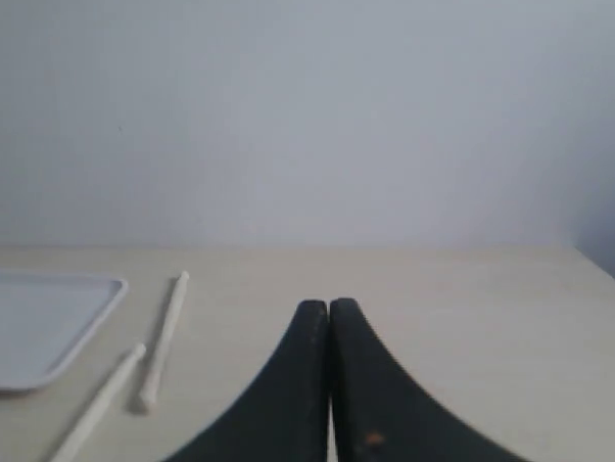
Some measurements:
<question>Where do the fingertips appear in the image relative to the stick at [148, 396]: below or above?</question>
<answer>above</answer>
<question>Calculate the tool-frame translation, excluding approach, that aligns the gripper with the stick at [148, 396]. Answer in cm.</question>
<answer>14.2 left, 23.0 down</answer>
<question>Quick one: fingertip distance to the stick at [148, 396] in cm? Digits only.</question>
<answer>36.1</answer>
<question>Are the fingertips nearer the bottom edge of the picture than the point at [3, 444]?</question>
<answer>no</answer>
